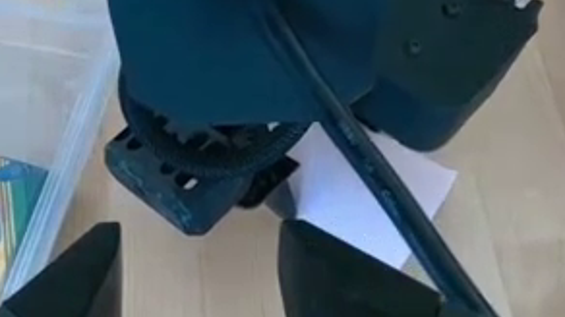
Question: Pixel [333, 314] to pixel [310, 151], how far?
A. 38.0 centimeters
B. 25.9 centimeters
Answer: B

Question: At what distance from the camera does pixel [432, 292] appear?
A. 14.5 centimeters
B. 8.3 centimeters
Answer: B

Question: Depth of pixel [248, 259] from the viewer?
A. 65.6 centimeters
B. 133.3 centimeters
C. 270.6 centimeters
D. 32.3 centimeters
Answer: D

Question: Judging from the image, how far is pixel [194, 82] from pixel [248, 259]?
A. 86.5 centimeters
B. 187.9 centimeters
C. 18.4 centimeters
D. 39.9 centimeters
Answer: C

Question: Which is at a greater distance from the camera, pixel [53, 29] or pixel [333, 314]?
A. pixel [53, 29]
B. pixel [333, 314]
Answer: A

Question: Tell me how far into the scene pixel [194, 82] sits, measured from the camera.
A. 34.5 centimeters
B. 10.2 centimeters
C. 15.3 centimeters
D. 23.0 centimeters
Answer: C

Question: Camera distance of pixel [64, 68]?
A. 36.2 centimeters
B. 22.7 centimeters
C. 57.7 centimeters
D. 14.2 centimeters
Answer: A

